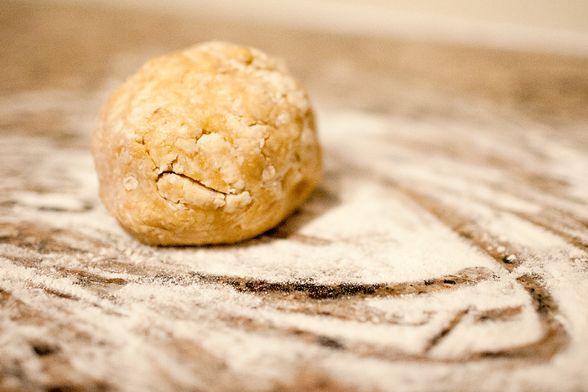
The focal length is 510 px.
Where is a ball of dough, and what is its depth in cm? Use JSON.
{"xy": [205, 146], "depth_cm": 24.9}
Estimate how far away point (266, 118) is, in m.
0.262
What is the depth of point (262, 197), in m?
0.262
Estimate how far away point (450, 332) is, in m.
0.212
